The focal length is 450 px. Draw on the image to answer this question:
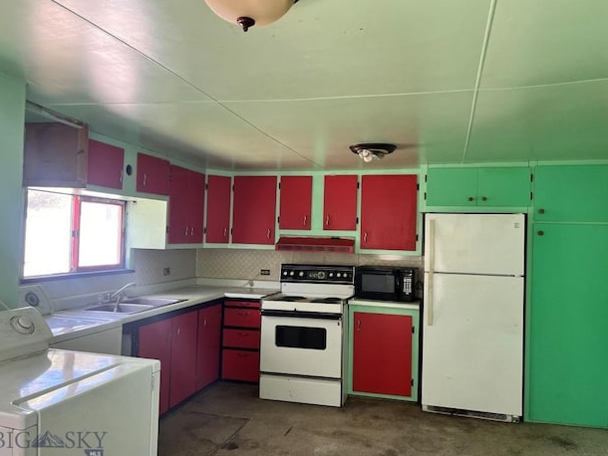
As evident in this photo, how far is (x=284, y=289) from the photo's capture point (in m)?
4.66

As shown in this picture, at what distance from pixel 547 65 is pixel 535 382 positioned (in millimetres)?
2904

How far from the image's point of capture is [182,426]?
339 centimetres

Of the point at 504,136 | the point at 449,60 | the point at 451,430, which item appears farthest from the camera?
the point at 451,430

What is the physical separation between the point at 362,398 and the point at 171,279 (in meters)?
2.22

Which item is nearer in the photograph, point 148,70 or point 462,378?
point 148,70

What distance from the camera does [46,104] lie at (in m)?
2.51

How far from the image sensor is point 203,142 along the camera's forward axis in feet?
11.1

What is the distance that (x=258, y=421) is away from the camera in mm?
3540

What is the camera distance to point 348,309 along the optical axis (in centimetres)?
415

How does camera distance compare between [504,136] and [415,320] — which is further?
[415,320]

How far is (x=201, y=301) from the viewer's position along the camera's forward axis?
13.2 feet

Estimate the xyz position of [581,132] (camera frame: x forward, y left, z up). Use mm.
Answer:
(2766, -1716, 588)

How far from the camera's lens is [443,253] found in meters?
3.77

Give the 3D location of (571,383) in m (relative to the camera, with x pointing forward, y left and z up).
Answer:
(3.63, -2.17, -1.26)

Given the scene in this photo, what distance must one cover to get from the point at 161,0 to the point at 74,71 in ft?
2.87

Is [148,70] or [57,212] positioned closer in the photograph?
[148,70]

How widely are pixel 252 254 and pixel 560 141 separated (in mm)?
3188

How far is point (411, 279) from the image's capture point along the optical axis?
4.15 m

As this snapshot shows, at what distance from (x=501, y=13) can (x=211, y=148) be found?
8.68 feet

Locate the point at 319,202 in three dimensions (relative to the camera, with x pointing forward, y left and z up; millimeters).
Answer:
(4644, -160, 263)

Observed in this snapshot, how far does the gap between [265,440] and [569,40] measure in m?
3.00

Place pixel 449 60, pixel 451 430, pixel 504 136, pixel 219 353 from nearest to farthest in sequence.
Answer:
1. pixel 449 60
2. pixel 504 136
3. pixel 451 430
4. pixel 219 353
